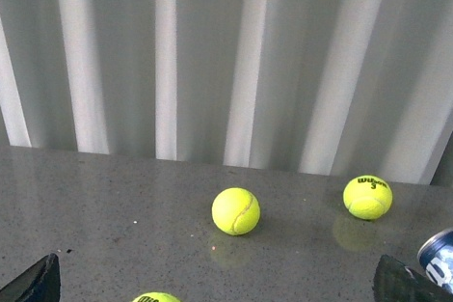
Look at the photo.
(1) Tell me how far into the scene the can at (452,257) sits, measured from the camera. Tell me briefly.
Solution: Maybe 36.9 cm.
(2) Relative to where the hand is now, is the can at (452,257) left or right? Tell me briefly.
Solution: It's right for the can at (452,257).
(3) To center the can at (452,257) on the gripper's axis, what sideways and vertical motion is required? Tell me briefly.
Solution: It's 25.7 cm to the right and 17.1 cm down.
